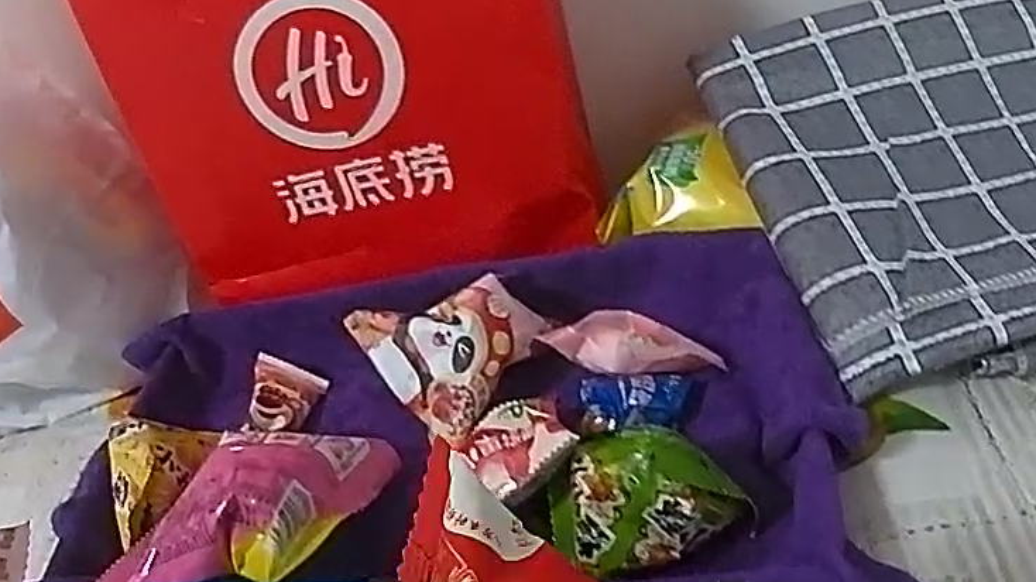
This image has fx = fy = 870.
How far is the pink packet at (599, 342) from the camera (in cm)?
39.6
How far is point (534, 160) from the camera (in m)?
0.418
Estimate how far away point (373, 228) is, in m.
0.444
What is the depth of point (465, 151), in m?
0.414
